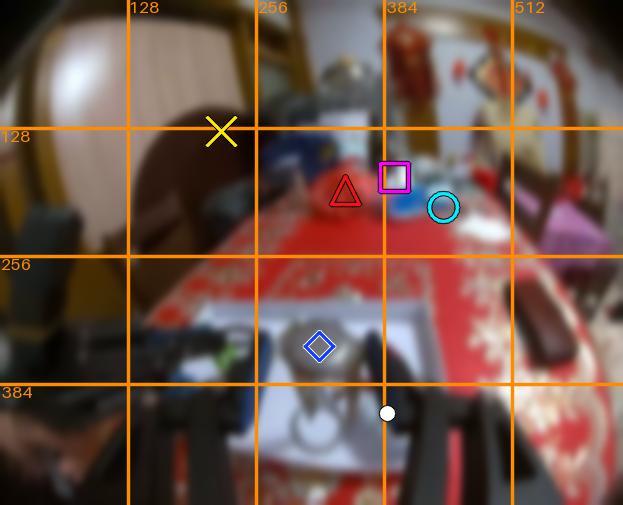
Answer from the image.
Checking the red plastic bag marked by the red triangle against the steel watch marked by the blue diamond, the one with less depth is the steel watch.
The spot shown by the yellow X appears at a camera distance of 45in.
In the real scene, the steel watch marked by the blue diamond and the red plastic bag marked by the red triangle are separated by 23in, point to point.
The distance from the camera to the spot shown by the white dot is 3in.
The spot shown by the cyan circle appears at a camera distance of 24in.
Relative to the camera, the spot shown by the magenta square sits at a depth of 32in.
